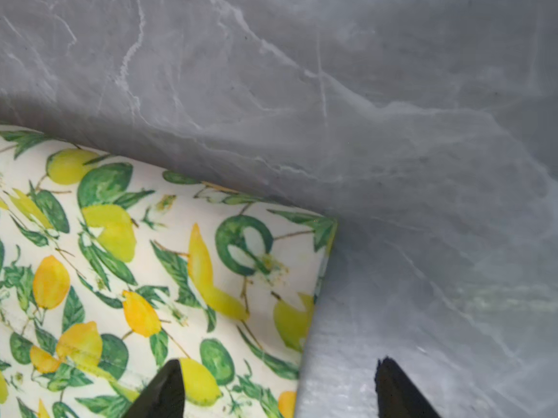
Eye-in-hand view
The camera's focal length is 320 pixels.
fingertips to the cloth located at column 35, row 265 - 140 mm
